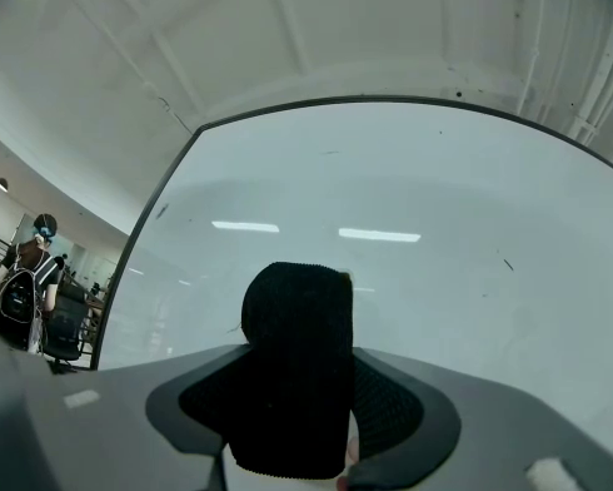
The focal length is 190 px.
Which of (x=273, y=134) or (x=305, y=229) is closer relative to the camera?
(x=305, y=229)

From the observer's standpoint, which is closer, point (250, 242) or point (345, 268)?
point (345, 268)

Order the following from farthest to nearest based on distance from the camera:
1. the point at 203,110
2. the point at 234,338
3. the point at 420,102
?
the point at 203,110
the point at 420,102
the point at 234,338

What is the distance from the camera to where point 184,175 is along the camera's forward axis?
25.5cm

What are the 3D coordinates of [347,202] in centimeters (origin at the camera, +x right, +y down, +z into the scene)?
(3.7, -4.0, 16.9)

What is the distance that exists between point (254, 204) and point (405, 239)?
0.482 ft

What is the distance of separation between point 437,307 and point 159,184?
39.8cm

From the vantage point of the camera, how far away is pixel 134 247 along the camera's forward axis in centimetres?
20.9

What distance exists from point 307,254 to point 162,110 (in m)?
3.355

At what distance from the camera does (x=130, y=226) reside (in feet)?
8.593

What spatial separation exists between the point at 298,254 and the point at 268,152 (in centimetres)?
15.5

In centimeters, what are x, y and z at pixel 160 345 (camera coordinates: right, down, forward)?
(-14.0, 9.4, 13.9)

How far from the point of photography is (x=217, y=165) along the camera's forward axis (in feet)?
0.798

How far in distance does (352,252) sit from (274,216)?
8.1 centimetres

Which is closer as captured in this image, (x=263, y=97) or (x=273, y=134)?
(x=273, y=134)

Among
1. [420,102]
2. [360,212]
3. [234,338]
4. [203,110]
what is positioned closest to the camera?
[234,338]

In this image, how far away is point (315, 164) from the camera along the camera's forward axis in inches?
7.89

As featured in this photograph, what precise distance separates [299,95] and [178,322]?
8.463ft

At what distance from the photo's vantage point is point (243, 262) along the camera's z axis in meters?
0.162

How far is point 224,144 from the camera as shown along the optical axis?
0.881ft

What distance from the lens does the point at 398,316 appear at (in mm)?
119

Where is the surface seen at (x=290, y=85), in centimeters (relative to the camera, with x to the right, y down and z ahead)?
(-16.8, -185.9, 183.5)

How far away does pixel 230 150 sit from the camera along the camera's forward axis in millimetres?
253
